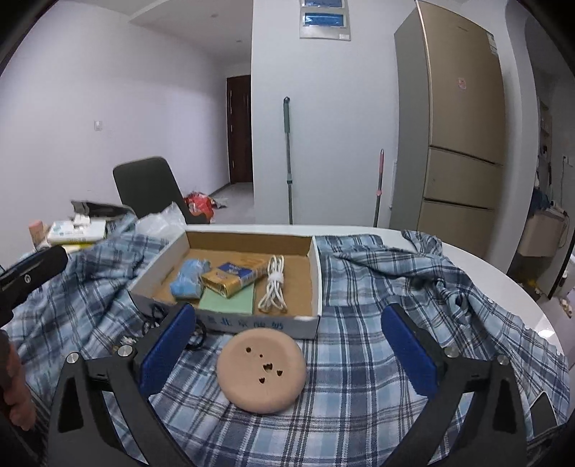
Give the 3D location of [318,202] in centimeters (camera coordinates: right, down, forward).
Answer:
(20.9, -24.6, 142.2)

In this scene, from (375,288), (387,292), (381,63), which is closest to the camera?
(387,292)

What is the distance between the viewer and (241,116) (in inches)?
139.86

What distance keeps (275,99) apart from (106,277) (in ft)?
4.317

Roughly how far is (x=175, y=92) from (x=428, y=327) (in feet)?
9.963

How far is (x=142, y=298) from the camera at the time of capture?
0.720ft

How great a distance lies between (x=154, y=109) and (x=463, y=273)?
265.4cm

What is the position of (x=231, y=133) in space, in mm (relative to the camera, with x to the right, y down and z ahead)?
(-1036, -2012, 3722)

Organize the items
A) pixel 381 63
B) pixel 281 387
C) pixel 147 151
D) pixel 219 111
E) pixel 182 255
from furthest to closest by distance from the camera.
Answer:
pixel 219 111
pixel 147 151
pixel 381 63
pixel 182 255
pixel 281 387

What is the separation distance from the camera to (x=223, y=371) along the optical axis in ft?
0.535

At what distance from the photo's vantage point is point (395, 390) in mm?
153

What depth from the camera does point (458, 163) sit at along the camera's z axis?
0.737m

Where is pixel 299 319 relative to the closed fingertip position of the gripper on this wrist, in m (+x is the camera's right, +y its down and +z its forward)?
(0.012, 0.043, 0.081)

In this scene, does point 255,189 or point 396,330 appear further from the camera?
point 255,189

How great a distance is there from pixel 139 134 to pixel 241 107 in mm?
2411

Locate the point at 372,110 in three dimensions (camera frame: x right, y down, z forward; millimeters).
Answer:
(526, -797, 1116)

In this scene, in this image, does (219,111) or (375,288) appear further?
(219,111)

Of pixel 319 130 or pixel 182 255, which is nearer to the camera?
pixel 182 255

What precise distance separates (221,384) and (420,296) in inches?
11.34

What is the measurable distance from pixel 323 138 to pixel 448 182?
778 millimetres

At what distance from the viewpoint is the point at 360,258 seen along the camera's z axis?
0.355 metres

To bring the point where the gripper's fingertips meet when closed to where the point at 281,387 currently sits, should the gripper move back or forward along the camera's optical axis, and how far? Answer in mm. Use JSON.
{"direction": "forward", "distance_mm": 20}

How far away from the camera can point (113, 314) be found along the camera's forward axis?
0.231 meters

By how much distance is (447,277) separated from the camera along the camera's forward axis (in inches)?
9.76

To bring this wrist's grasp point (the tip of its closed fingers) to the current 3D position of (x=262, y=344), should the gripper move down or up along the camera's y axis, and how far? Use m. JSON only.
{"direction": "down", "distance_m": 0.055}

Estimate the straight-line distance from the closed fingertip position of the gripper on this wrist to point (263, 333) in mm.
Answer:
75

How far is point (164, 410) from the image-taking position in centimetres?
13.4
